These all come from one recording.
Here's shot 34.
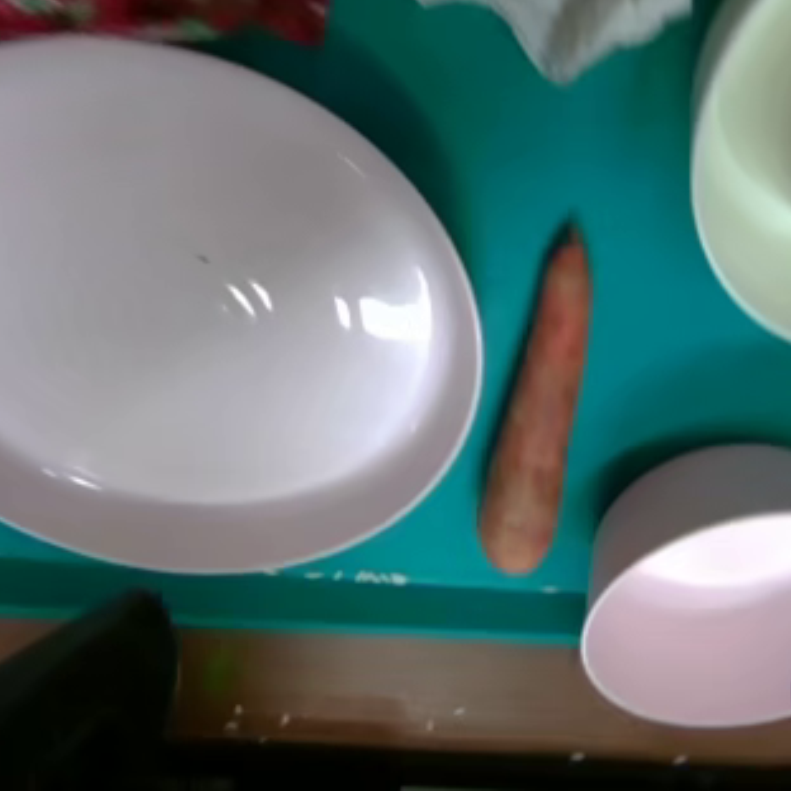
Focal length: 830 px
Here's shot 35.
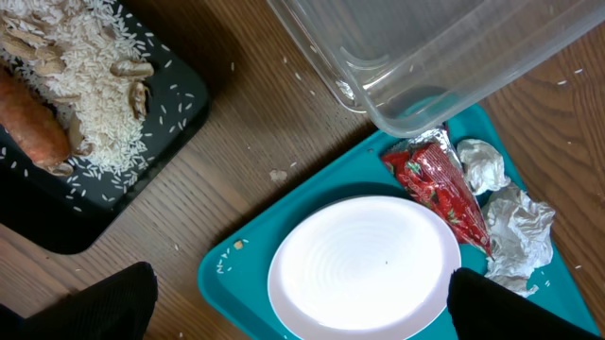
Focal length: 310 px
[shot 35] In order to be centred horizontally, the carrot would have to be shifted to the right.
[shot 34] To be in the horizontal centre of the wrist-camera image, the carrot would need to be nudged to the left.
